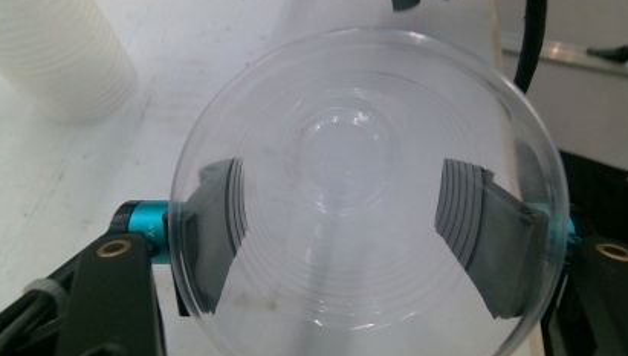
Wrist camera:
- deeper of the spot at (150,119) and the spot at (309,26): the spot at (309,26)
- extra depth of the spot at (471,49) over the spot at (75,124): 4.9cm
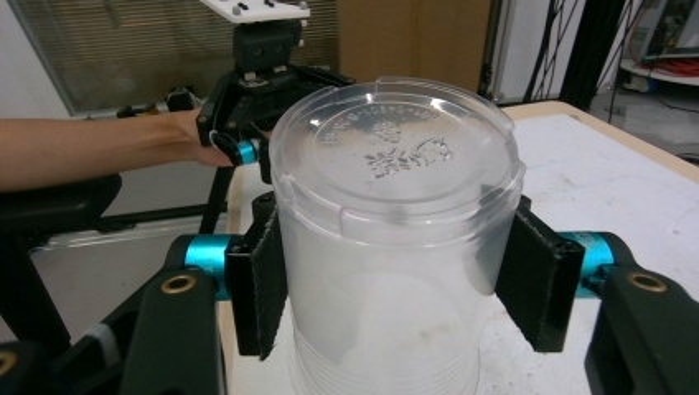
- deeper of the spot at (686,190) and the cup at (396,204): the spot at (686,190)
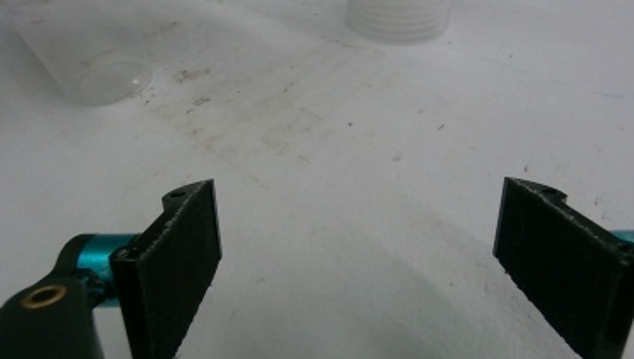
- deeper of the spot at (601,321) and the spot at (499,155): the spot at (499,155)
